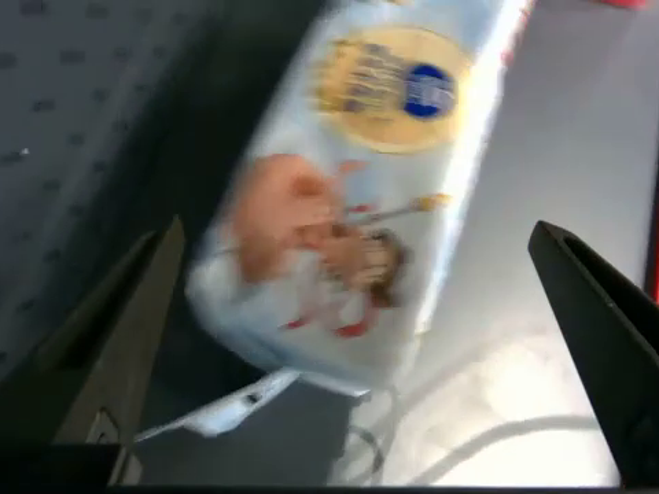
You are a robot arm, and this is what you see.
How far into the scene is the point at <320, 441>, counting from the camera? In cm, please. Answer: 21.9cm
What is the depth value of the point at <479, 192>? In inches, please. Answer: 10.2in
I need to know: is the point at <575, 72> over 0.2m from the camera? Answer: Yes
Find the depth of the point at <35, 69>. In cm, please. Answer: 17.7cm
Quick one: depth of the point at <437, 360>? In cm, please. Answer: 23.0cm
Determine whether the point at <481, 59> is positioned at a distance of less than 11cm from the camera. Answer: No
